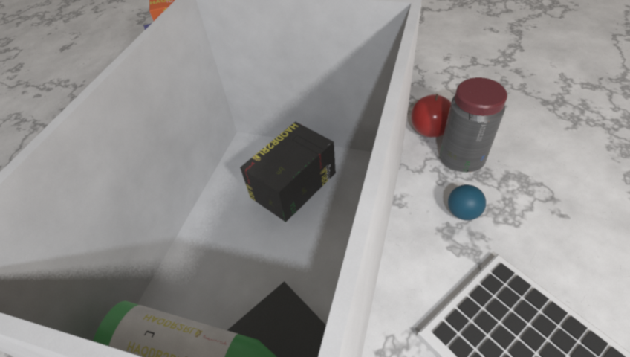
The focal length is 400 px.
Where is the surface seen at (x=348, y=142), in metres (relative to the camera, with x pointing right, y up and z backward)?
(0.047, 0.051, -0.560)

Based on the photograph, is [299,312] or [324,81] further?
[324,81]

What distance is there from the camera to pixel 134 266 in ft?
1.396

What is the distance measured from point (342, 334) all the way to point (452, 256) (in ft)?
0.983

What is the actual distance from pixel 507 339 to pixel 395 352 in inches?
4.12

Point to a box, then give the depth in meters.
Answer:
[290, 170], 0.468 meters

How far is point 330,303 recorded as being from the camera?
424mm

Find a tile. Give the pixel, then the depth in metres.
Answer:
[283, 324], 0.404 metres

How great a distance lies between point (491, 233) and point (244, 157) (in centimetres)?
34.2

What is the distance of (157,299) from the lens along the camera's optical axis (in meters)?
0.442

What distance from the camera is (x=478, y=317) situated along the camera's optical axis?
0.388m

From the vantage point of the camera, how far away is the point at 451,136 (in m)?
0.494

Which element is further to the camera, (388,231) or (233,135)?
(233,135)

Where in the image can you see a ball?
(466, 202)

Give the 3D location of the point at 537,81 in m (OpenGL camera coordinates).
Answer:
(0.358, 0.156, -0.637)

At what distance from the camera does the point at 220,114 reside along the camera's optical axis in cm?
55.1

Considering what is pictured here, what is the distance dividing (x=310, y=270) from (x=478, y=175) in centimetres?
25.8

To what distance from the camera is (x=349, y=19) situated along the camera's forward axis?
1.378ft

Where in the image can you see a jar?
(472, 123)

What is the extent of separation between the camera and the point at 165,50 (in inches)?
16.37

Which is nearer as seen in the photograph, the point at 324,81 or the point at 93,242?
the point at 93,242
